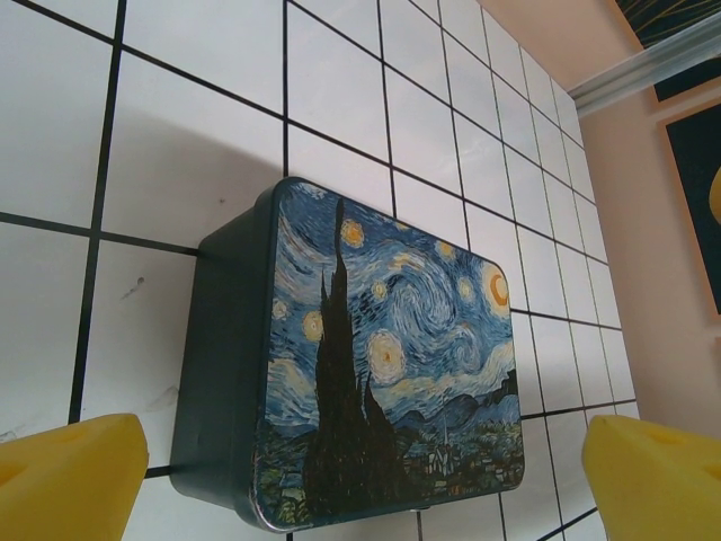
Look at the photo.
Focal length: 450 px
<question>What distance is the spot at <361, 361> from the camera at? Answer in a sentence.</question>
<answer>The distance between the lens and the spot at <361, 361> is 7.1 in.</answer>
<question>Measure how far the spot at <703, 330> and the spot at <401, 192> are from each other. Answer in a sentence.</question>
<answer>Going straight from the spot at <703, 330> to the spot at <401, 192> covers 21.8 in.</answer>
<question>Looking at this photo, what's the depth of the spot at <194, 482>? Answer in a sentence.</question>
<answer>The estimated depth of the spot at <194, 482> from the camera is 6.8 in.</answer>
